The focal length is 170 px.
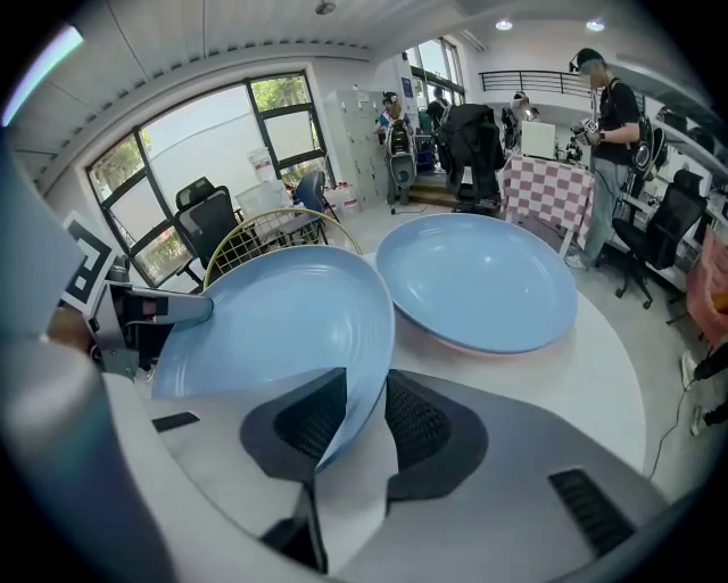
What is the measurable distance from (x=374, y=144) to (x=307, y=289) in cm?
296.2

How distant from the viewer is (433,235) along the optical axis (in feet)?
0.88

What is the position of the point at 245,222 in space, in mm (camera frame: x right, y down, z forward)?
(-446, -240, 537)

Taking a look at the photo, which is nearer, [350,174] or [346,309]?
[346,309]

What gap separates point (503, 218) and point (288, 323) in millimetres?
2209

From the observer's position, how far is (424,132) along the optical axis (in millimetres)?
2801

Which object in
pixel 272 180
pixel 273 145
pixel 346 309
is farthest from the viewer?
pixel 273 145

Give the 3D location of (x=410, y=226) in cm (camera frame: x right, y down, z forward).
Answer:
(6.9, -10.0, 26.5)

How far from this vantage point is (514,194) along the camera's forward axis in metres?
0.95

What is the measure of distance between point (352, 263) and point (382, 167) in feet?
9.82

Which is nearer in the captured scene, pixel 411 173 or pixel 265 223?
pixel 265 223

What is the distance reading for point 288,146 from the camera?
209.9 centimetres

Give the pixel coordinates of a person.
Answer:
[614,103]

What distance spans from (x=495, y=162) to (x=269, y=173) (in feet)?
7.73

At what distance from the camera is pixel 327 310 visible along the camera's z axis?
15.2cm

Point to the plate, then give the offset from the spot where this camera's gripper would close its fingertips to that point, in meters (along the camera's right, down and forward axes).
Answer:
(278, 319), offset (-0.079, -0.022, 0.050)

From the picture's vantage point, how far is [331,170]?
2.63m

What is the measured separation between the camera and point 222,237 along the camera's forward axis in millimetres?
1129

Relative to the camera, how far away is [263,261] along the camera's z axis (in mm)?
180
